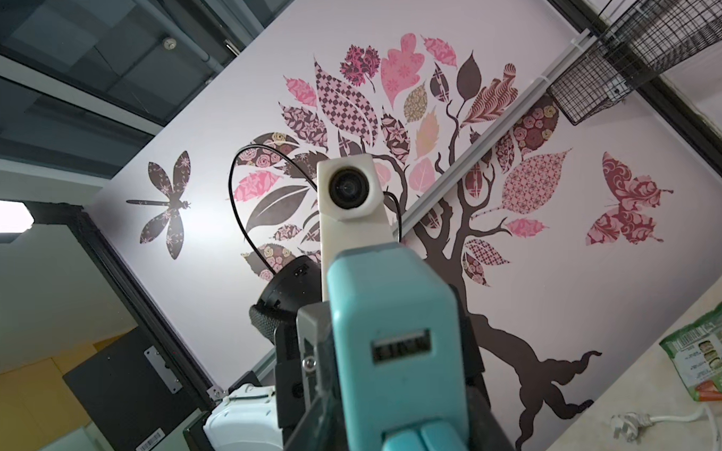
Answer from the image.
Roughly how far is point (492,143) from point (249,211) in the actual scene? Use cm. Answer in a sentence. -> A string stretched from point (492,143) to point (249,211) would measure 51.7 centimetres.
Does point (233,138) appear deeper in the image than point (492,143)? Write 1 for yes and 0 for no. -> 1
Estimate depth: point (477,138). Use cm. Tell me briefly. -> In camera coordinates, point (477,138) has a depth of 70.0 centimetres.
Report the depth value at point (658,126). Use cm. Tell me briefly. -> The photo places point (658,126) at a depth of 64.1 centimetres.
Estimate the distance between the camera and point (249,211). Use cm. Answer in a sentence. -> From where the picture was taken, point (249,211) is about 77.7 centimetres away.
In this image, is point (529,124) over 100 centimetres away from the camera? Write 1 for yes and 0 for no. -> 0
I want to know how far point (209,306) is from the camera. Use cm. Tell me briefly. -> Point (209,306) lies at roughly 78.7 centimetres from the camera.
